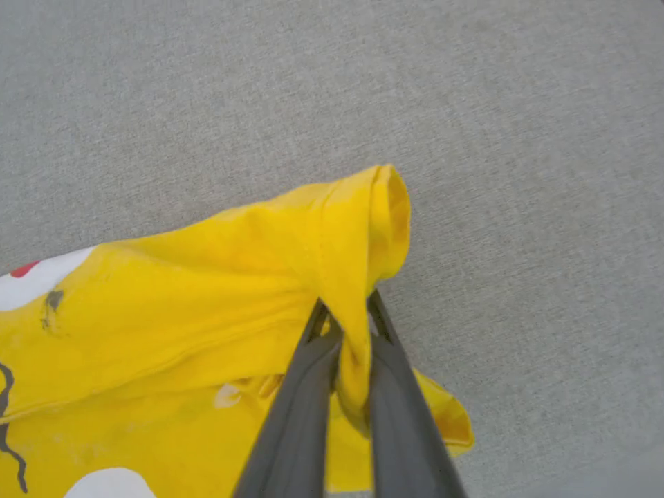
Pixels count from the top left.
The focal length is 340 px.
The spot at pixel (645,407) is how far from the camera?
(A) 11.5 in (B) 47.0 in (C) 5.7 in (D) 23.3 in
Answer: C
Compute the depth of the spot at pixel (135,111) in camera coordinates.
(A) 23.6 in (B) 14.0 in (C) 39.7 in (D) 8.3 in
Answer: D
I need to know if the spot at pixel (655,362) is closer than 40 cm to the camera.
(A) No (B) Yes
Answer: B
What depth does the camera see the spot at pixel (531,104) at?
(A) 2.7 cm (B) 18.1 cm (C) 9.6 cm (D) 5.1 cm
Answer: B
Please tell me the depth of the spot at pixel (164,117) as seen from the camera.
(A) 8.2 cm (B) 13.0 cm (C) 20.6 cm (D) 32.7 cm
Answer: C
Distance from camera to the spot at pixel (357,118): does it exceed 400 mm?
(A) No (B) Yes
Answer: A
